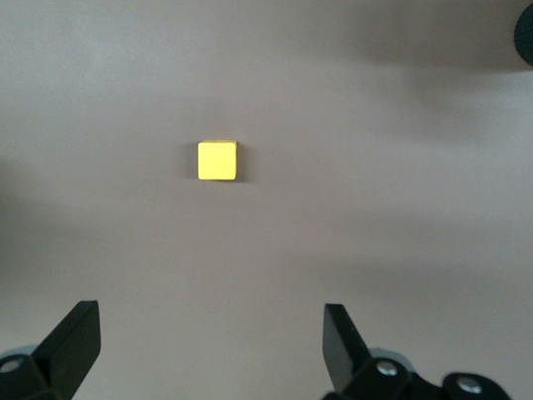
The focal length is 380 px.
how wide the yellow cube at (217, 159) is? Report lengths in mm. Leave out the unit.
51

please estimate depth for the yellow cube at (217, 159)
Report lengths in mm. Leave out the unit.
512

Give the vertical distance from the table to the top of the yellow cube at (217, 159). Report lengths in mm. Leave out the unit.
45

